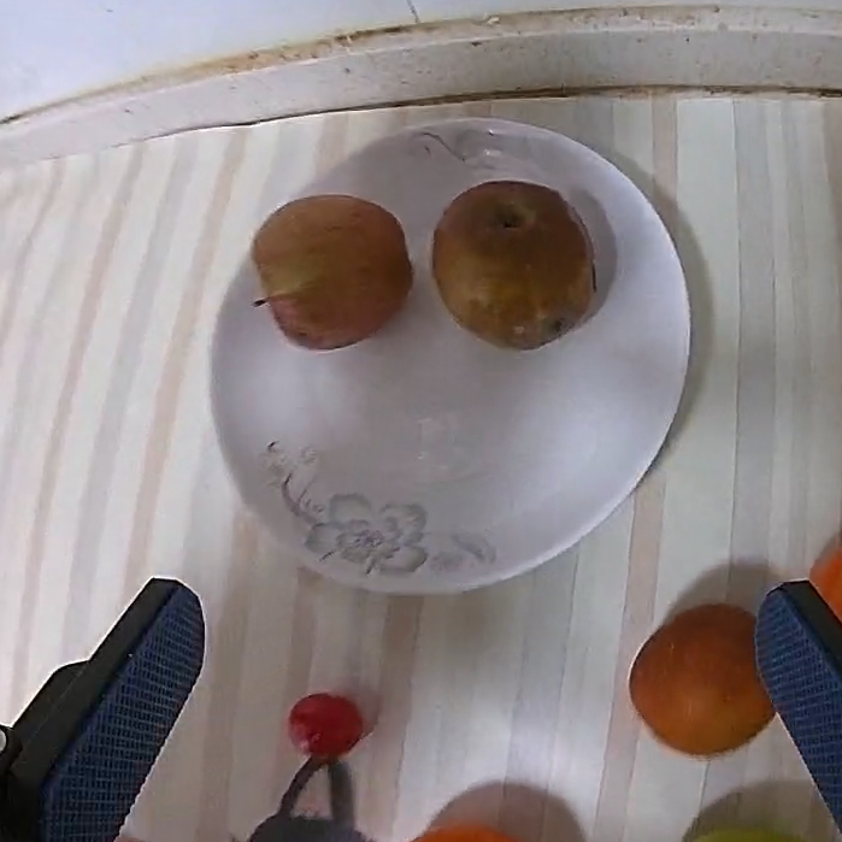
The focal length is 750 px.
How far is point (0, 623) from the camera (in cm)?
35.1
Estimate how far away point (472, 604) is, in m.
0.288
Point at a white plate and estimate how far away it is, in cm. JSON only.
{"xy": [418, 459], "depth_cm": 31.0}
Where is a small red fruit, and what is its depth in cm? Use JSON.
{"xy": [324, 725], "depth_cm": 27.2}
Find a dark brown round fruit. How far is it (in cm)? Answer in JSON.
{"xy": [512, 247], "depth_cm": 26.1}
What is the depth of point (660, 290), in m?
0.284
